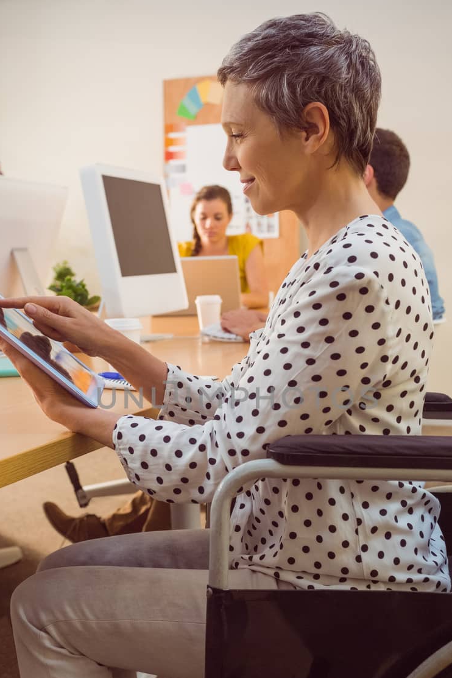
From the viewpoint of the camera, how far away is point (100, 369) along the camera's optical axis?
5.94 ft

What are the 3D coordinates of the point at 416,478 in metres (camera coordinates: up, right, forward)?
(-0.14, 0.19, 0.81)

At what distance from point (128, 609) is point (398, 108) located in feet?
14.3

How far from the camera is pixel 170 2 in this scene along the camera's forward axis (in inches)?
205

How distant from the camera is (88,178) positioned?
220 centimetres

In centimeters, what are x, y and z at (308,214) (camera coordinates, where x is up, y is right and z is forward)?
(17, 11, 110)

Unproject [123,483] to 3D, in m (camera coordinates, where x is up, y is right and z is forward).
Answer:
(-0.51, -0.36, 2.86)

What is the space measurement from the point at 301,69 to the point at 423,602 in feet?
2.14

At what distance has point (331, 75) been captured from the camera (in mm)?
1038

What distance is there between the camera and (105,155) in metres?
5.42

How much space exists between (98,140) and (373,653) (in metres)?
4.96

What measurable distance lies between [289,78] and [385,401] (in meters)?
0.42

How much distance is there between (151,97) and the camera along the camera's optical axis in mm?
5288

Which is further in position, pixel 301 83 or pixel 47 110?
pixel 47 110

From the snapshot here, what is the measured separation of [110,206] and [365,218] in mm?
1335

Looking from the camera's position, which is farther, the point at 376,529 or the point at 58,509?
the point at 58,509

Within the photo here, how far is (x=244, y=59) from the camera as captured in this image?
1.07m

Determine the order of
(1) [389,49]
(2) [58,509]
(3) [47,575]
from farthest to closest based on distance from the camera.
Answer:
(1) [389,49]
(2) [58,509]
(3) [47,575]

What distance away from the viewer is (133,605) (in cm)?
94

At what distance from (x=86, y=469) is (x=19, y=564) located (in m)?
1.54

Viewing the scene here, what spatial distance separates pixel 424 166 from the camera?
4.80m

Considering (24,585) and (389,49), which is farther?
(389,49)

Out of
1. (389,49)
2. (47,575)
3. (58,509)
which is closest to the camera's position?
(47,575)
